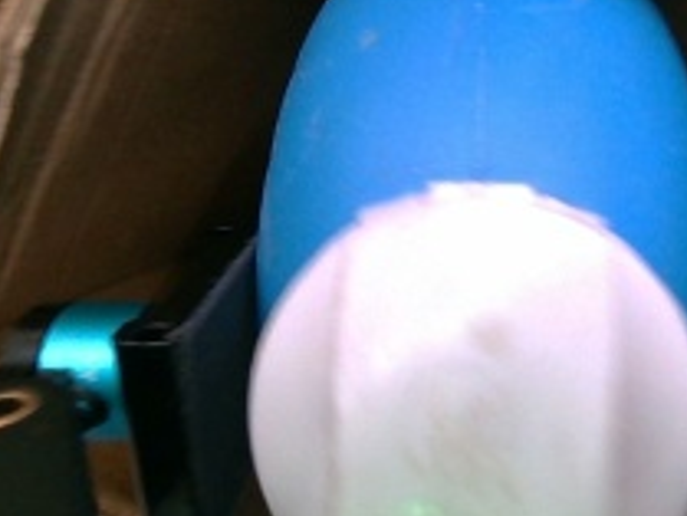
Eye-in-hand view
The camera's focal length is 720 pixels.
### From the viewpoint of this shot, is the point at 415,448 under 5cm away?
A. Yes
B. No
B

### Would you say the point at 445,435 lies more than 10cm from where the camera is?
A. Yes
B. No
B

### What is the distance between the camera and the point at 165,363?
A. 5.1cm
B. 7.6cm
B

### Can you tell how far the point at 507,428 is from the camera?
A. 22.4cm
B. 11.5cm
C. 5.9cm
C

